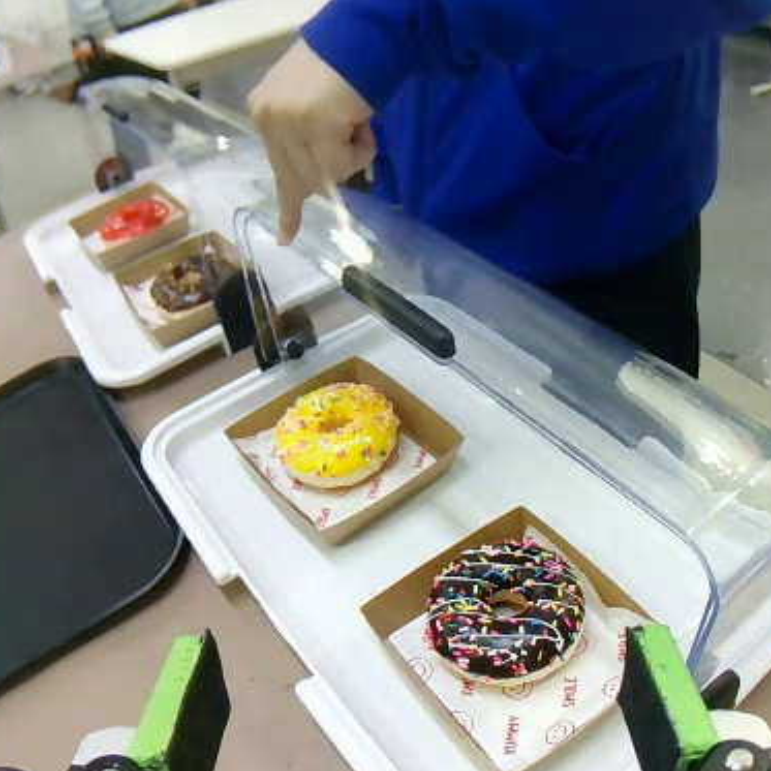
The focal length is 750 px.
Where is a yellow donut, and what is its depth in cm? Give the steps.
Pixel: (337, 430)
Opposite edges: (284, 462), (392, 409)
Span in pixels = √((392 - 284)² + (462 - 409)²) = 120 px
Actual span ≈ 9.0 cm
Depth = focal length · actual span / span in pixels = 750 · 9.0 / 120 = 56.2 cm
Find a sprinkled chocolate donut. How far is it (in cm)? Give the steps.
Pixel: (521, 643)
Opposite edges: (428, 610), (583, 610)
Span in pixels = 583 - 428 = 155 px
Actual span ≈ 9.1 cm
Depth = focal length · actual span / span in pixels = 750 · 9.1 / 155 = 44.0 cm
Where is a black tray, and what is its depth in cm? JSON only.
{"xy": [25, 523], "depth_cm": 54.1}
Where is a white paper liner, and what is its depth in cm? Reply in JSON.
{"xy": [517, 724], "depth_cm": 40.5}
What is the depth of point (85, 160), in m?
2.928
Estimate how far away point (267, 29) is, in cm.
165.4
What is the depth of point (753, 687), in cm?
41.8
